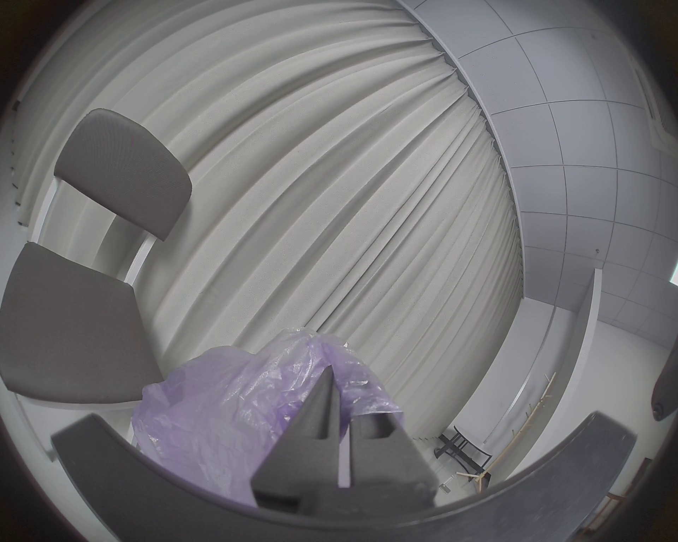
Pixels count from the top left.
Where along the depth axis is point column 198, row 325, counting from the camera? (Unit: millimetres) About 577 millimetres.
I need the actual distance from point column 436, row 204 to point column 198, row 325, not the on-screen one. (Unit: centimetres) About 129.4 centimetres.
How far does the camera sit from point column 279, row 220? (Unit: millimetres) About 642 millimetres.
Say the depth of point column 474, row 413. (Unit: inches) About 67.8 inches.
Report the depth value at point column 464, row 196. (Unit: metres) About 1.049 metres.
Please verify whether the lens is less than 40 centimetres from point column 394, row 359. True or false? False.
